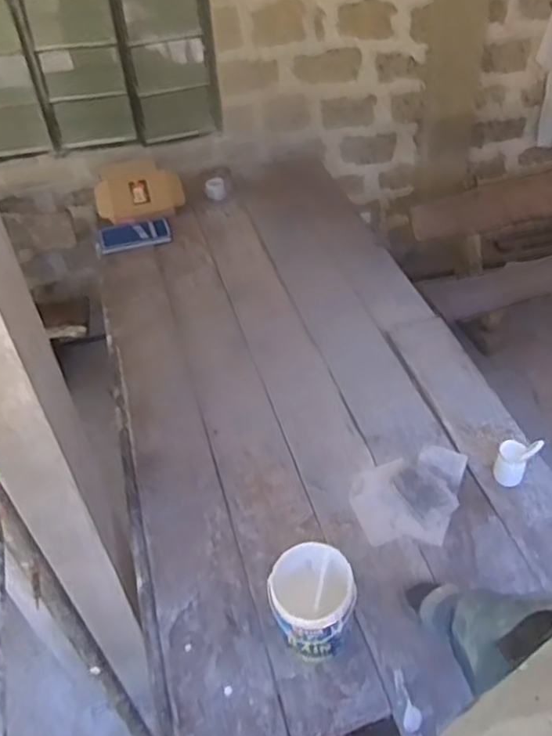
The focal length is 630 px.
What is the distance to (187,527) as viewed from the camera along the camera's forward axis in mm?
1636

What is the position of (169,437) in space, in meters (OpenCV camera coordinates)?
(-0.302, 0.195, 1.843)

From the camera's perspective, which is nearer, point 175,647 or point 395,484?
point 175,647

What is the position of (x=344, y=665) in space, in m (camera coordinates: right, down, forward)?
(0.146, 0.620, 1.370)

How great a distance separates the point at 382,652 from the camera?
1.38 m

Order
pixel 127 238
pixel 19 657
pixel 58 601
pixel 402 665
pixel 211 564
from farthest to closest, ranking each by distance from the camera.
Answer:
pixel 127 238, pixel 19 657, pixel 211 564, pixel 402 665, pixel 58 601

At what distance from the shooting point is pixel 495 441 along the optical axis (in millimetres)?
1749

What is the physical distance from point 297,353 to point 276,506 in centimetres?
60.2

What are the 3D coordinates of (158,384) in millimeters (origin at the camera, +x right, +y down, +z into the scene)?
(-368, 47, 2016)

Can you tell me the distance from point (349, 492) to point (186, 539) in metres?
0.43

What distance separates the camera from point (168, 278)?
2407 millimetres

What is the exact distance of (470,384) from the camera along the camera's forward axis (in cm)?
189.4

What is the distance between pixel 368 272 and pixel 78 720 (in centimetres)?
169.7

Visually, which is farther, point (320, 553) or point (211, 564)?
point (211, 564)

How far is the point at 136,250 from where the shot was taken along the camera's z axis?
255.8 centimetres

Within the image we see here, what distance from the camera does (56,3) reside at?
8.037 feet

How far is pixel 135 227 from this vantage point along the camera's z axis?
8.405ft

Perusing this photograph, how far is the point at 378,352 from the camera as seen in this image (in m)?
2.02

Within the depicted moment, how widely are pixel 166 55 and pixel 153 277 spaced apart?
1014 mm

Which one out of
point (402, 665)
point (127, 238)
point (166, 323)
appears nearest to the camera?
point (402, 665)

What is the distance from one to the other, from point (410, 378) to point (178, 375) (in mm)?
737

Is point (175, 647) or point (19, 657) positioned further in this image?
point (19, 657)

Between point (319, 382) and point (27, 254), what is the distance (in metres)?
1.50
